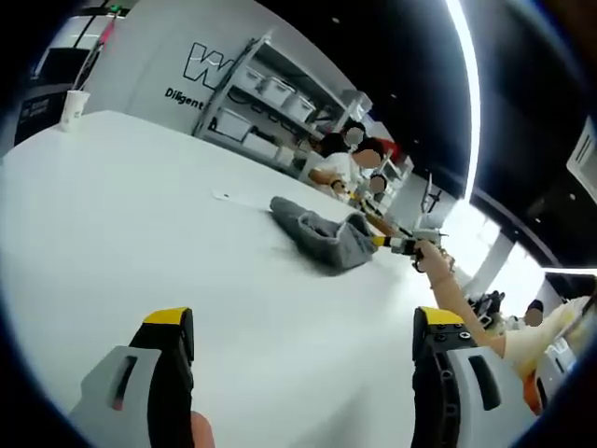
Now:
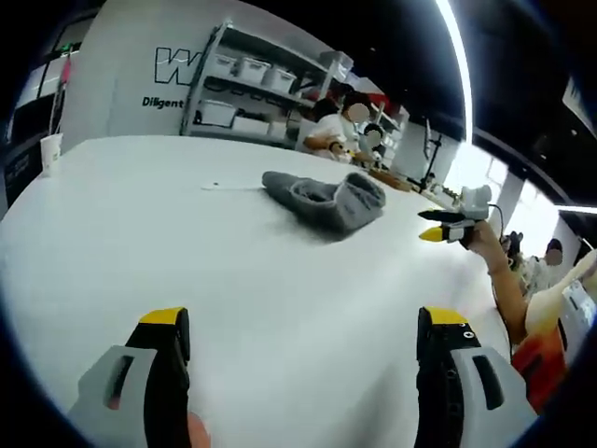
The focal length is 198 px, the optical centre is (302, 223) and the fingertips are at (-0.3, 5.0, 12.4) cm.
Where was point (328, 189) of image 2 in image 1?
[332, 226]
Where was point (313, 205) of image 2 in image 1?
[318, 239]
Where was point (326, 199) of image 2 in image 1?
[329, 235]
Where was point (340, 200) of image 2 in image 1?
[342, 239]
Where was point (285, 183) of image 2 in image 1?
[293, 212]
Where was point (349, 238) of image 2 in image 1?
[342, 275]
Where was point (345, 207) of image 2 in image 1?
[345, 247]
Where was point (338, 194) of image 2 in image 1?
[340, 233]
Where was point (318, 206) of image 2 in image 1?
[322, 241]
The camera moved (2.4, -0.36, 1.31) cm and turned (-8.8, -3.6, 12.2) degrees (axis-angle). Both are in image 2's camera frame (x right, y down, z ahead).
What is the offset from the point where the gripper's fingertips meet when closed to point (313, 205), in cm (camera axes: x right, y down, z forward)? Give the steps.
Same point in image 1: (318, 239)
Lens distortion: small
Without the rotation = (318, 239) rotated by (8.8, 3.6, -12.2) degrees = (330, 204)
Disparity in x = 330 - 313 = 17 px
Pixels from centre = 330 - 302 = 28 px
Depth = (focal length * move right - pixels from centre * move ahead) / disparity = (198 * 2.4 - 28 * 1.31) / 17 = (475.2 - 36.68) / 17 = 438.52 / 17 = 25.8 cm
Right of the camera = (x - centre x) * depth / focal length = (313 - 302) * 25.8 / 198 = 1.4 cm
Down from the camera = (y - centre y) * depth / focal length = (205 - 223) * 25.8 / 198 = -2.3 cm
From the fingertips = (right, down, depth) - fingertips = (1.4, -2.3, 25.8) - (-0.3, 5.0, 12.4) = (1.7, -7.3, 13.4) cm
Between the fingers? no
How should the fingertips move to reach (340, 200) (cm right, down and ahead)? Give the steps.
Same point in image 1: (342, 239)
Lens distortion: small
Without the rotation = (342, 239) rotated by (8.8, 3.6, -12.2) degrees = (354, 198)
Disparity in x = 354 - 340 = 14 px
Pixels from centre = 354 - 302 = 52 px
Depth = (focal length * move right - pixels from centre * move ahead) / disparity = (198 * 2.4 - 52 * 1.31) / 14 = (475.2 - 68.12) / 14 = 407.08 / 14 = 29.1 cm
Right of the camera = (x - centre x) * depth / focal length = (340 - 302) * 29.1 / 198 = 5.6 cm
Down from the camera = (y - centre y) * depth / focal length = (200 - 223) * 29.1 / 198 = -3.4 cm
From the fingertips = (right, down, depth) - fingertips = (5.6, -3.4, 29.1) - (-0.3, 5.0, 12.4) = (5.9, -8.4, 16.7) cm
Between the fingers? no
